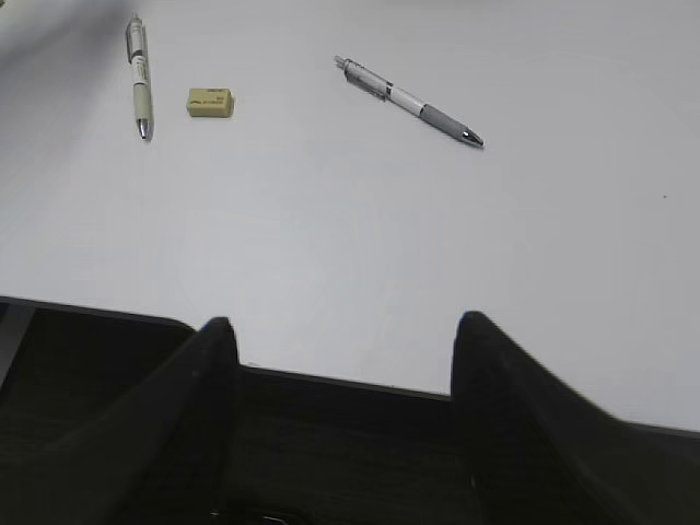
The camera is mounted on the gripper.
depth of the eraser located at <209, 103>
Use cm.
42.9cm
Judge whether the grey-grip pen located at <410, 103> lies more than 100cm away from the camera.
No
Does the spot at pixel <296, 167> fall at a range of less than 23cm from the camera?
No
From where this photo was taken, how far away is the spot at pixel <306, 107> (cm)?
43.5cm
